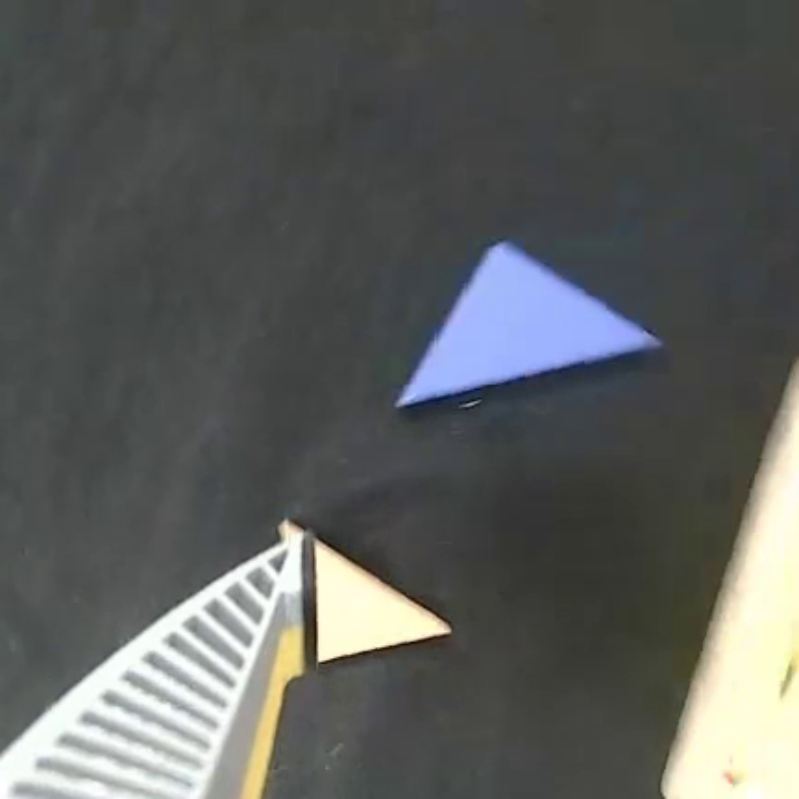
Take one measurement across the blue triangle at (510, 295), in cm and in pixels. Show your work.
Actual span ≈ 3.4 cm
Opposite edges: (499, 245), (528, 373)
Apparent span = √((528 - 499)² + (373 - 245)²) = 131 px
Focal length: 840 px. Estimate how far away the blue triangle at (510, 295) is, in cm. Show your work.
Depth = focal length × actual span / apparent span = 840 × 3.4 / 131 = 21.8 cm
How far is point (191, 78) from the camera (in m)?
0.216
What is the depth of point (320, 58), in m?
0.219
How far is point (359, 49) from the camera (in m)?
0.219
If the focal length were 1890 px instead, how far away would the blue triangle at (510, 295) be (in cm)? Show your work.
Depth = focal length × actual span / apparent span = 1890 × 3.4 / 131 = 49.1 cm
